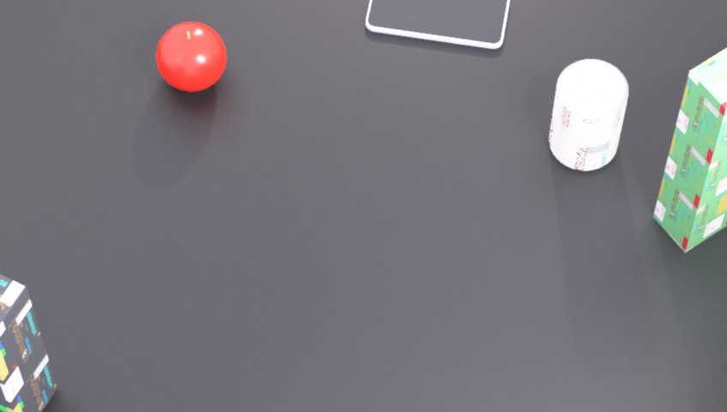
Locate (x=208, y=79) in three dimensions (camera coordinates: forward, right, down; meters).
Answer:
(2.143, -0.167, -0.137)

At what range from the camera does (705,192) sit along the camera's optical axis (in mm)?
1979

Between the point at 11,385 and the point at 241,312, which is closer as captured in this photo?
the point at 11,385

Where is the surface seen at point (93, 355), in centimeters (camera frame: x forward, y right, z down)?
(201.7, -27.5, 15.2)

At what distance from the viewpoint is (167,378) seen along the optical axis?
2.004 metres

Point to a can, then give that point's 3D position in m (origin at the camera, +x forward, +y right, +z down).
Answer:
(588,114), at (2.037, 0.231, -0.094)

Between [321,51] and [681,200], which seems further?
[321,51]

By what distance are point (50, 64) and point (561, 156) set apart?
57.3 centimetres

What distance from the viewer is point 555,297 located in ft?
6.730

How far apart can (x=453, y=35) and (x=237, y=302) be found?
0.403 m

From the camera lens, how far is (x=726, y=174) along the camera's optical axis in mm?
1977

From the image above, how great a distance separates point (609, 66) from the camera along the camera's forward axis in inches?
81.31

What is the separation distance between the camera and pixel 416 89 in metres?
2.183

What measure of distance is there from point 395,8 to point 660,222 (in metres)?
0.391

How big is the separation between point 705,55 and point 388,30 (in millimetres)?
353

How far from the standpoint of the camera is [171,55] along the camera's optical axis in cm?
213.1

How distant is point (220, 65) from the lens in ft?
7.046

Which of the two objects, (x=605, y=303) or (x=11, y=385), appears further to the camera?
(x=605, y=303)
